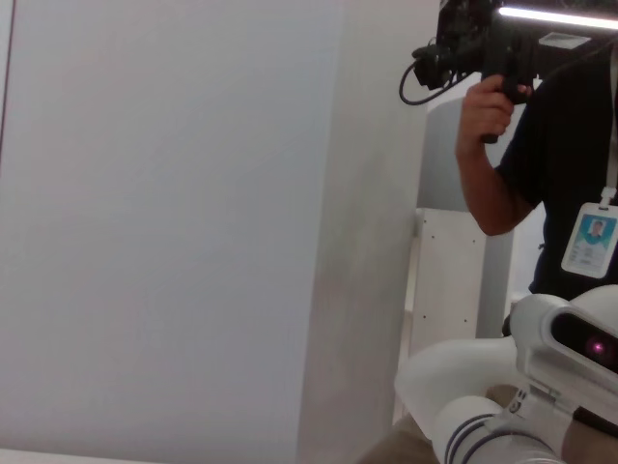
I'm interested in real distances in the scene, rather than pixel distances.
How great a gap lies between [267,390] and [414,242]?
88.7cm

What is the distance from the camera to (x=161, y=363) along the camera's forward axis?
2.331 ft

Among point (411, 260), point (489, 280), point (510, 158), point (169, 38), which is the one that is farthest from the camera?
point (489, 280)

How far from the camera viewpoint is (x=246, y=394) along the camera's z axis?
72.0 cm

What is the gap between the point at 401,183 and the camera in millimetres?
1320

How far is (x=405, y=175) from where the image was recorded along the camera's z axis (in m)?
1.361

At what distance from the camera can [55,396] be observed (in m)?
0.702

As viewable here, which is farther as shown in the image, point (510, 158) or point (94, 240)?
point (510, 158)

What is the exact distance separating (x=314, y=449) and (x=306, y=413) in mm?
79

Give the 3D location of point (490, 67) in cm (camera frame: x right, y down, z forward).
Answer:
(23.0, -20.5, 72.7)

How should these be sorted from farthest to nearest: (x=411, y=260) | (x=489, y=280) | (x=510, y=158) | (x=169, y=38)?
(x=489, y=280), (x=411, y=260), (x=510, y=158), (x=169, y=38)

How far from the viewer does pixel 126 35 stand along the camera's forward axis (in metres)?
0.682

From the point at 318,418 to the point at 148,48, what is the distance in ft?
1.738

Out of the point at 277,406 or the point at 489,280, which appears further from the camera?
the point at 489,280

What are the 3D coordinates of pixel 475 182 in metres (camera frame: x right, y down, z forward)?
(0.248, -0.075, 0.847)

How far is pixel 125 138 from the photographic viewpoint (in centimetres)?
69.1

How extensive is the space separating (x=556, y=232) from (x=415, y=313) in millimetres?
738

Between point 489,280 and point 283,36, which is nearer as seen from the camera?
point 283,36

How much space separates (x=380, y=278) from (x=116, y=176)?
66.4cm

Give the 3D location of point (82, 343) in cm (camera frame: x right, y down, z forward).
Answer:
(-26.0, 12.9, 70.2)

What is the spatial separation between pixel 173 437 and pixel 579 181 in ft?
2.018

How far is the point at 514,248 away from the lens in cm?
210.8

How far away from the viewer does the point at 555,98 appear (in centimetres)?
80.7
